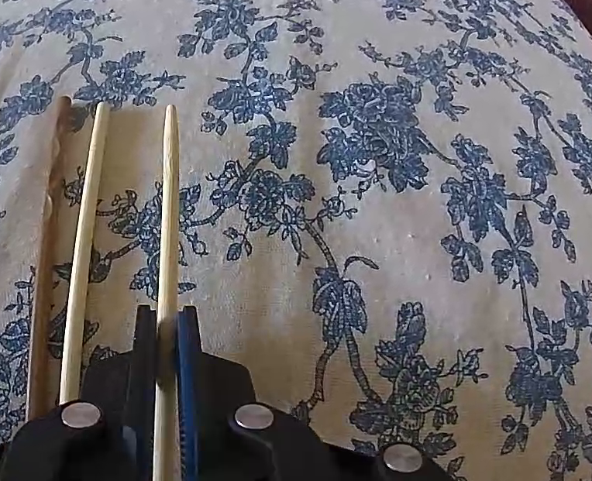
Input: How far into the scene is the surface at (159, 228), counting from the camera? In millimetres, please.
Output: From the lens, the surface at (159, 228) is about 154mm away.
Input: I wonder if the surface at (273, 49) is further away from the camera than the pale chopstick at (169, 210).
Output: Yes.
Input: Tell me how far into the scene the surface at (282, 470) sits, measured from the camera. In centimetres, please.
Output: The surface at (282, 470) appears at a camera distance of 7.0cm.
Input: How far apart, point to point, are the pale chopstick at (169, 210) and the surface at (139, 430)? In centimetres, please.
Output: The pale chopstick at (169, 210) and the surface at (139, 430) sit about 8.4cm from each other.
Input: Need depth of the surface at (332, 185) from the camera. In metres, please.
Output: In camera coordinates, the surface at (332, 185) has a depth of 0.174m.
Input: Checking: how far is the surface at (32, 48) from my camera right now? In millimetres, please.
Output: Looking through the camera, the surface at (32, 48) is about 199mm away.
